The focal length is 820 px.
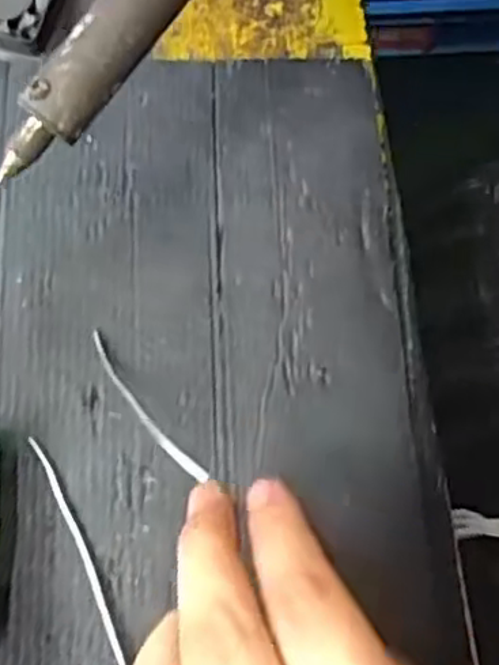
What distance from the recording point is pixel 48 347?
300 mm

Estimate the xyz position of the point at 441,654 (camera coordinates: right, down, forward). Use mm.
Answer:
(60, 100, 278)

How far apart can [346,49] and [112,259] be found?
0.425ft

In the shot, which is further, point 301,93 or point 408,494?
point 301,93

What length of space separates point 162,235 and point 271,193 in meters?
0.044

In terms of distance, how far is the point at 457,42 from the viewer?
2.905 feet

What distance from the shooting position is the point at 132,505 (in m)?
0.289

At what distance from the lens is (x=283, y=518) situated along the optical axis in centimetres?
23.6

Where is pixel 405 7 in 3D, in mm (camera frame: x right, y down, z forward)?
(163, -338, 820)

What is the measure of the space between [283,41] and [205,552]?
0.208 meters

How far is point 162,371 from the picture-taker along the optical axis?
0.978 feet

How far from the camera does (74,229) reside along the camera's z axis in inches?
12.21

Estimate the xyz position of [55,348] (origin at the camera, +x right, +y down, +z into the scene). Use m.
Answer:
(-0.070, 0.005, 0.300)

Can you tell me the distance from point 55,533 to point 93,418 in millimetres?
39

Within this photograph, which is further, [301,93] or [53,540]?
[301,93]

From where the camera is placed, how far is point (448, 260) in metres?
0.387

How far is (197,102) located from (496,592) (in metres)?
0.236

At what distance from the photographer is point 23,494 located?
0.289 m

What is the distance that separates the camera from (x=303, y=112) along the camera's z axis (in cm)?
31.7

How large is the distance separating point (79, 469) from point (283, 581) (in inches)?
3.93
